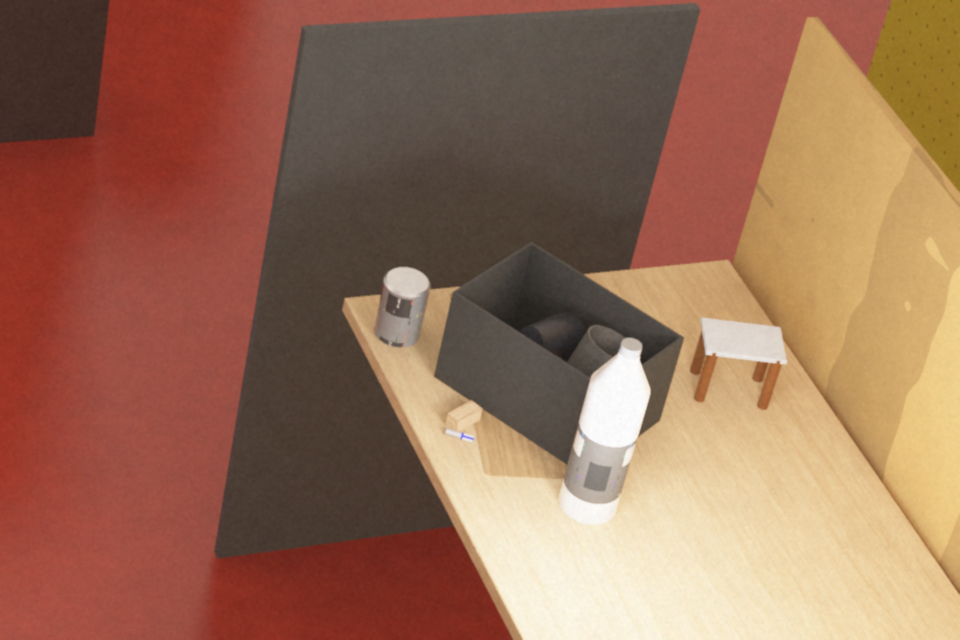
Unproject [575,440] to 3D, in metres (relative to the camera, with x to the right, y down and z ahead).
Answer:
(0.140, 0.176, 3.976)

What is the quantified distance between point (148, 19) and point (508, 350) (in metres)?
2.616

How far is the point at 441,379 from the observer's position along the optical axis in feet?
13.834

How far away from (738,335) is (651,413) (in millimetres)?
205

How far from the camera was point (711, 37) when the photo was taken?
6.861 meters

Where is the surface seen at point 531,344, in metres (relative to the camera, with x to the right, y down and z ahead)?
(0.077, 0.037, 4.062)

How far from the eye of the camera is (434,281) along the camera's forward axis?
15.828 feet

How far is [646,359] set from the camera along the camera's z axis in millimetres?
4200

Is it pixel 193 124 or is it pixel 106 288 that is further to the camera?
pixel 193 124

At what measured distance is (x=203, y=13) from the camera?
6.522m

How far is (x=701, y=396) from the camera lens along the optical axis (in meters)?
4.290

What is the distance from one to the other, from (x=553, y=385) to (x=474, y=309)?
0.554ft

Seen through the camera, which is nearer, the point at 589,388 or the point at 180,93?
the point at 589,388

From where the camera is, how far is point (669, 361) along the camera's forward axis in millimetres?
4140

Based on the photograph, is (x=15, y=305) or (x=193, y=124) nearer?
(x=15, y=305)

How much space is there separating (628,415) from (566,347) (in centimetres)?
30.4

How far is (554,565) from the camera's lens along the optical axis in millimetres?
3943
